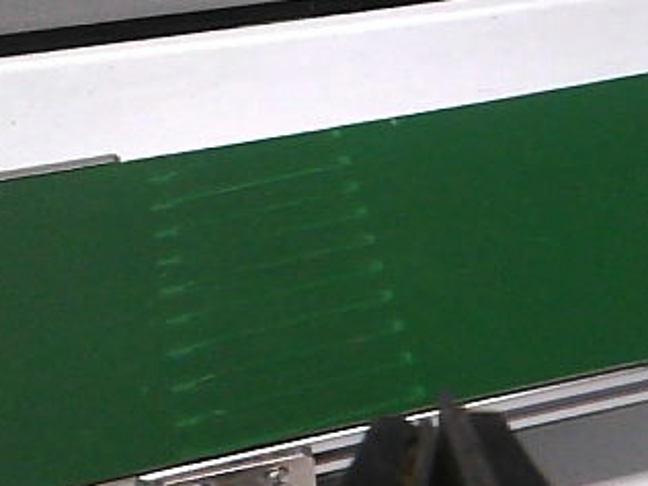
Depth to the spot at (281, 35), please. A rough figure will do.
Around 0.59 m.
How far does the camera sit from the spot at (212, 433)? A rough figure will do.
0.33 m.
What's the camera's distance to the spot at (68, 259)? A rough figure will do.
That's 0.39 m.
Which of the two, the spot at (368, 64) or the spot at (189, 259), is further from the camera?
the spot at (368, 64)
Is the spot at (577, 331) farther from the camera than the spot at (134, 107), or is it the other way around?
It's the spot at (134, 107).
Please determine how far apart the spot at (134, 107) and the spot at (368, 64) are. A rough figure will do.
I get 0.13 m.
